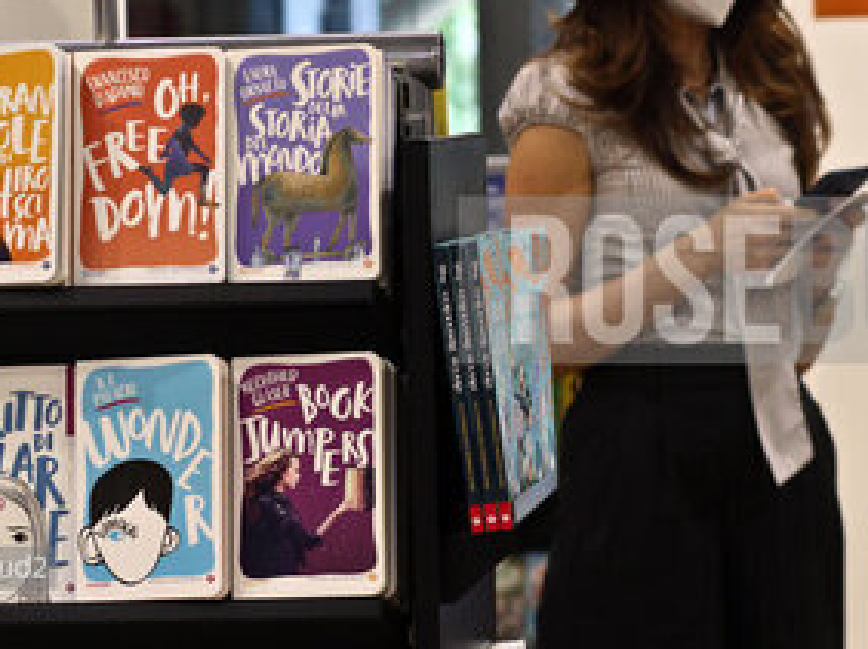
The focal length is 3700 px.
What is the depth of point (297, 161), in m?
4.07
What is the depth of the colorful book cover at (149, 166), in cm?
410.5
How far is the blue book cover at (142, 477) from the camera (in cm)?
405.5
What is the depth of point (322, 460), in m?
4.06
